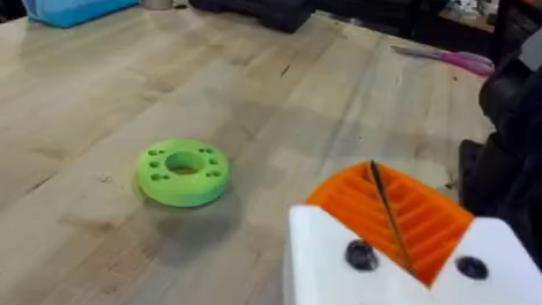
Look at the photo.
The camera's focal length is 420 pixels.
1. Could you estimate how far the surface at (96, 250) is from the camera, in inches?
13.2 in
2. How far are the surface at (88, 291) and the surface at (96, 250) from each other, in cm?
3.9 cm
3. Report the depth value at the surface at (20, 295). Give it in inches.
11.5 in
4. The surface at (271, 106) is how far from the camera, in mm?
570 mm
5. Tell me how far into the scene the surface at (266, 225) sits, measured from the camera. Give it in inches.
15.2 in
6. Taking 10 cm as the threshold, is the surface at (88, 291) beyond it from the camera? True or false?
true
